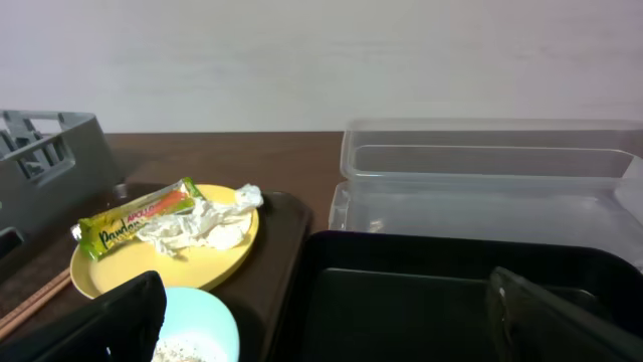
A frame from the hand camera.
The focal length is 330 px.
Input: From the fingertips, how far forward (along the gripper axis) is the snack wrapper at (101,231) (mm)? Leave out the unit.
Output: 214
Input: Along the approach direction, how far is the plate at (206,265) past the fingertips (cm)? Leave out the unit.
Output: 18.6
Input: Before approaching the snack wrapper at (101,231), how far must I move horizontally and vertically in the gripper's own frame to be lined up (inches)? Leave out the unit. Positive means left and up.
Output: [9.1, -4.8]
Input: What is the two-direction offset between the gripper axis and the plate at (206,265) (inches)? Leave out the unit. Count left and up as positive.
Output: [4.4, -5.6]
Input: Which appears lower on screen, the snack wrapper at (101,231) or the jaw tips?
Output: the jaw tips
